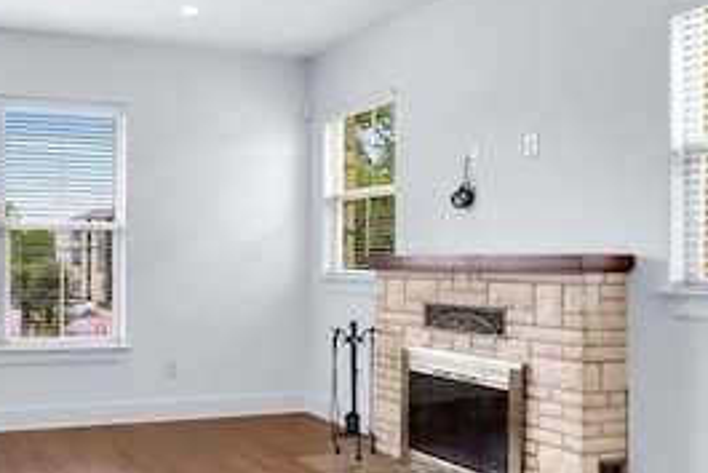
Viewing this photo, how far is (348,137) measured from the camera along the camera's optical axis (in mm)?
6727

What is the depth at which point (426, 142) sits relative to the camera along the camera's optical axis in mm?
5709

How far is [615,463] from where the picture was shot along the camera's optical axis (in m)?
4.26

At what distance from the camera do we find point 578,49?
4.62m

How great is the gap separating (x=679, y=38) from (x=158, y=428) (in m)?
3.95

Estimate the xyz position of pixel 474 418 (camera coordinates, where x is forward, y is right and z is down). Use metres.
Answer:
(4.83, 0.61, 0.96)

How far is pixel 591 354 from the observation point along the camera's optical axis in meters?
4.21

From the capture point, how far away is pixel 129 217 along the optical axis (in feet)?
20.7

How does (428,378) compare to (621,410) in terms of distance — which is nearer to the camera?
(621,410)

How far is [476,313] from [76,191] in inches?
119

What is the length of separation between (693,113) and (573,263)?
0.79 metres

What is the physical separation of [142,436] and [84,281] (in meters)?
1.25

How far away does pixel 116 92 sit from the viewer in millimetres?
6260

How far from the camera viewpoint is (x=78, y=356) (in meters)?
6.05

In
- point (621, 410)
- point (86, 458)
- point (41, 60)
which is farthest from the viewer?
point (41, 60)

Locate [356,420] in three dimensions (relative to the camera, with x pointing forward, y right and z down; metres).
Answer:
(5.88, 0.00, 1.22)

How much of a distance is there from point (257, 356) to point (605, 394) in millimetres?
3177

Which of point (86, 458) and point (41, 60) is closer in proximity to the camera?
point (86, 458)

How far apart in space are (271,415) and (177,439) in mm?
1135

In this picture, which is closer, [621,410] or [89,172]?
[621,410]

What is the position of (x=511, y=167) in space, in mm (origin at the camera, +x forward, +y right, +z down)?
(5018, 808, -365)

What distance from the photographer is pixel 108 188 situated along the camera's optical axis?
6296mm

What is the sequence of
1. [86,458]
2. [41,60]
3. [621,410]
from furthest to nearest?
[41,60]
[86,458]
[621,410]
